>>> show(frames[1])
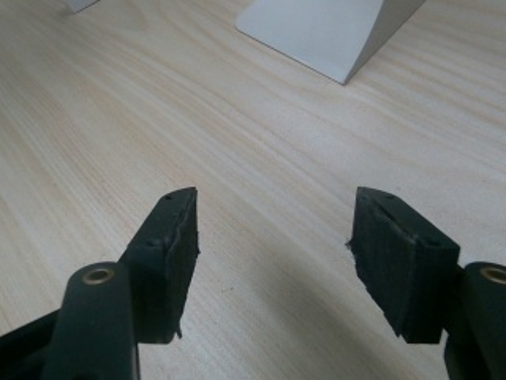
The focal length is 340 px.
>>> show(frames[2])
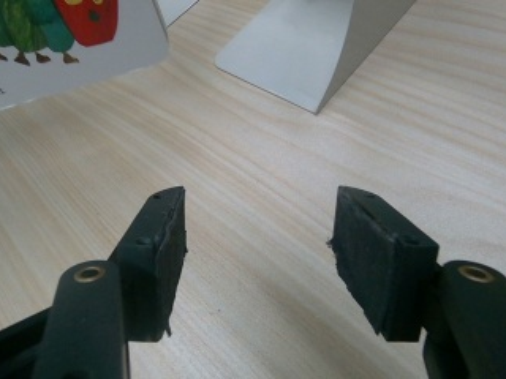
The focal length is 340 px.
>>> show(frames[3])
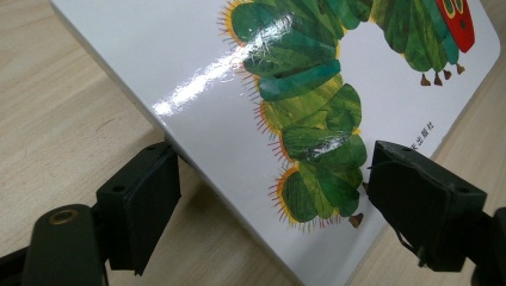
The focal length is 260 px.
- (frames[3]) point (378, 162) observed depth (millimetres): 87
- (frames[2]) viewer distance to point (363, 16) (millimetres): 171
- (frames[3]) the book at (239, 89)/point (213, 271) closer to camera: book at (239, 89)
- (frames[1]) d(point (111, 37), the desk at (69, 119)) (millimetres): 66
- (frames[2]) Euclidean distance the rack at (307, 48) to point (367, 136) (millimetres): 73
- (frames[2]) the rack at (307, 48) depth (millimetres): 211
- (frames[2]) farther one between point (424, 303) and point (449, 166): point (449, 166)
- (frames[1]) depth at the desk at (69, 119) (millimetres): 202
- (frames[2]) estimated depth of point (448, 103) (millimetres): 176
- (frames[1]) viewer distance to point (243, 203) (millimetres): 158
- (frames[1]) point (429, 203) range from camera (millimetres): 142
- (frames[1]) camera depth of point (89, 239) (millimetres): 166
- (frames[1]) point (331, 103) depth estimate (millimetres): 171
